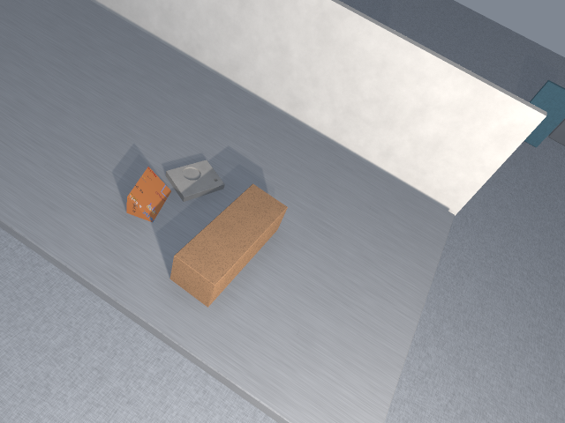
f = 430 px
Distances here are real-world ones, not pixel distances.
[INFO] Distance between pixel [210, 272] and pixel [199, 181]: 0.264 m
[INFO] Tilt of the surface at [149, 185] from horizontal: 42 deg
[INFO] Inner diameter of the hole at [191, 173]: 0.039 m
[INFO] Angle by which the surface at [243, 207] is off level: 0 deg
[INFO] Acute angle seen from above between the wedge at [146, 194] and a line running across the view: 77 deg
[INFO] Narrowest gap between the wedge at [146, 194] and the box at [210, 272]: 0.106 m
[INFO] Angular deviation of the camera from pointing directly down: 43 deg
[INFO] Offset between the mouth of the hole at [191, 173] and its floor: 0.004 m
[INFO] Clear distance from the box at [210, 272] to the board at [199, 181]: 0.064 m
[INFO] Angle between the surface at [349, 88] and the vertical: 0 deg
